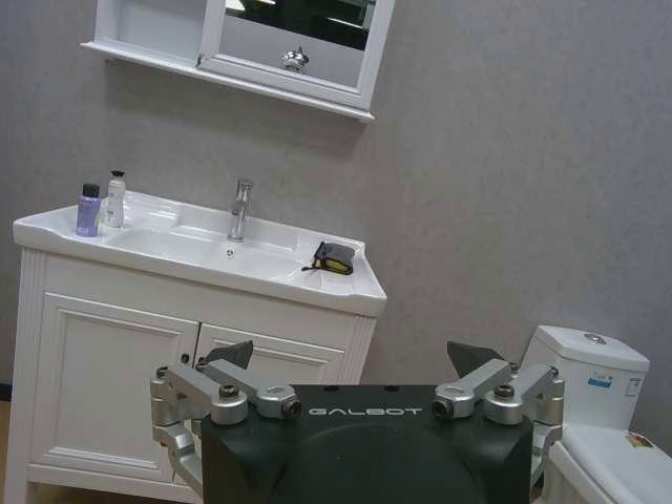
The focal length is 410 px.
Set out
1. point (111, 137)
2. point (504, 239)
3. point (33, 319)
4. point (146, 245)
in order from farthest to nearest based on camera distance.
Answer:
point (504, 239), point (111, 137), point (146, 245), point (33, 319)

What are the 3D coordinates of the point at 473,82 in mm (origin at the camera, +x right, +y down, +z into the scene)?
(425, -516, 1224)

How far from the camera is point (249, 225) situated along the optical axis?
1272mm

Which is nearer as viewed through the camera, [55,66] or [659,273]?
[55,66]

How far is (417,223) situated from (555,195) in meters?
0.456

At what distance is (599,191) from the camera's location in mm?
1317

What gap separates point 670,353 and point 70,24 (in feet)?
7.220

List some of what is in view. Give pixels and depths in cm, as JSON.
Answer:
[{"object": "toilet", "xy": [594, 420], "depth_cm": 133.7}]

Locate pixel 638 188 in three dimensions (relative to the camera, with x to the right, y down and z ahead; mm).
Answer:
(997, -214, 1318)

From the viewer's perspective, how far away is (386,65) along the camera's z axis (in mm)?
1202

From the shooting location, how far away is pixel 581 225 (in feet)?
4.402

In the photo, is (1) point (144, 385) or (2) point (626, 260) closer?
(1) point (144, 385)

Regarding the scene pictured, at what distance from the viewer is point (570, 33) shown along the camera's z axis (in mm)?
1200

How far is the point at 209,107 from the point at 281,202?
347 mm

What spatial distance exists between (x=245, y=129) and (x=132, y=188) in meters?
0.390

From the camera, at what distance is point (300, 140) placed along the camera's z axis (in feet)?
4.073

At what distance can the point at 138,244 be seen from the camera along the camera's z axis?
3.566 ft

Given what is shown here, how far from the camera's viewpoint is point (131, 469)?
3.211 ft
